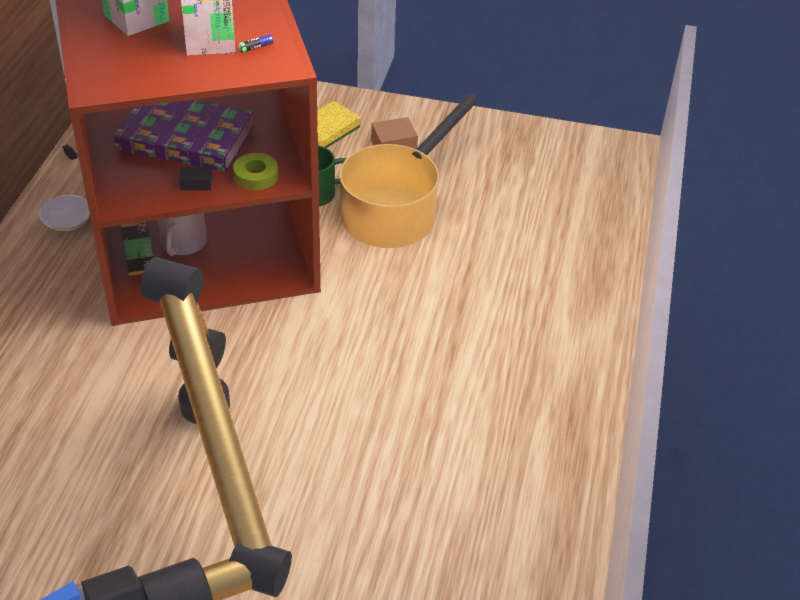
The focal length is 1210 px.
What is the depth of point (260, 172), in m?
1.83
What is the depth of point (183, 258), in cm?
201.9
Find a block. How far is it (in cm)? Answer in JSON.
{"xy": [195, 178], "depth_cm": 181.6}
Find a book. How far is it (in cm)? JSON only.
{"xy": [186, 133], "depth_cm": 188.4}
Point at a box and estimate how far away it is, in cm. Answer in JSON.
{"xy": [394, 133], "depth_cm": 223.0}
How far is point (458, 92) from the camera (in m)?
3.73
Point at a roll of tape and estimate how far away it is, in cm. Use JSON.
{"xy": [255, 178], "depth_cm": 182.2}
